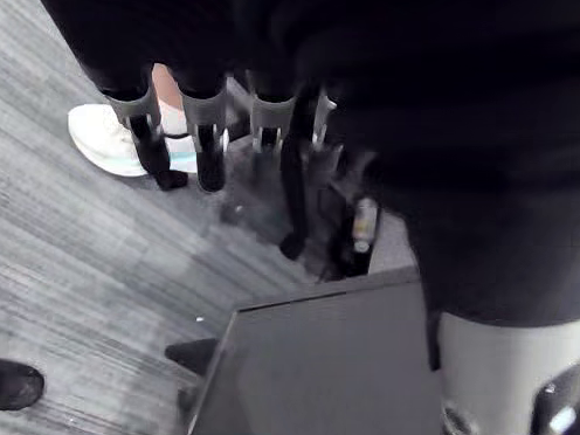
is pixel column 184, row 185 behind pixel column 74, row 365 depth-wise
yes
is pixel column 234, row 385 behind pixel column 82, row 4 depth-wise
yes
is pixel column 43, row 102 behind pixel column 239, row 339 depth-wise
yes
Find the distance between pixel column 188, row 98 and the camera. Give it in cm. Leave out the unit.
11.9
Give me the direct distance from pixel column 74, row 365 to pixel column 188, row 98. Give it in cm. Leave out the unit.
57.3
